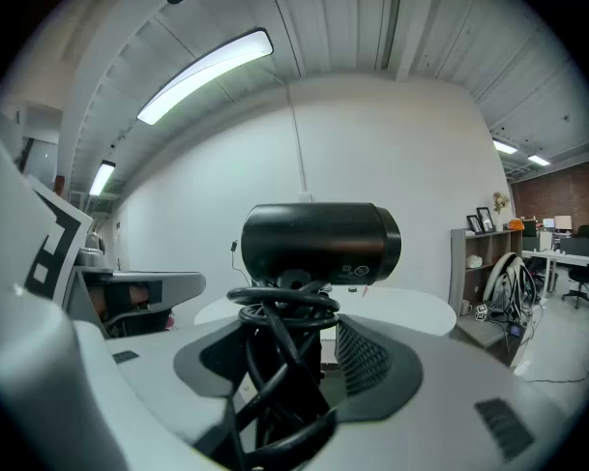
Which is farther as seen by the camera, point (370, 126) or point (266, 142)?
point (266, 142)

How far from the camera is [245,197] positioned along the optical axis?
1.058 meters

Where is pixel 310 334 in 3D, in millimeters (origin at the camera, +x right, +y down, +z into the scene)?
(11, 63, 83)

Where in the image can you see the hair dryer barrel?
[321,244]

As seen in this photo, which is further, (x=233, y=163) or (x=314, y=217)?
(x=233, y=163)

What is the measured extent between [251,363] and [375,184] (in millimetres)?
1012

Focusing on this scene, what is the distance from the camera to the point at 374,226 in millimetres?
101

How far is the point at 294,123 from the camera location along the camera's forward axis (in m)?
0.949

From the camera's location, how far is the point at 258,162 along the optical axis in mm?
1026

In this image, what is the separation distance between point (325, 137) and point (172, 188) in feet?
5.293

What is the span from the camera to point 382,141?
80.0cm

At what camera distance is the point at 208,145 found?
45.61 inches

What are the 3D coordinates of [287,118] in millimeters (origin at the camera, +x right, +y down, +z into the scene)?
(-52, -907, 962)

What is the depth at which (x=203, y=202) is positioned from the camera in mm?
1171

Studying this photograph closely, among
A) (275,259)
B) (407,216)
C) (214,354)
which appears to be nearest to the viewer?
(214,354)

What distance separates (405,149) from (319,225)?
3.723ft

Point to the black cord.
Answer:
[282,316]

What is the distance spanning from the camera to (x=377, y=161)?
818 millimetres

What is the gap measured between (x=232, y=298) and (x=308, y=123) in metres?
1.212
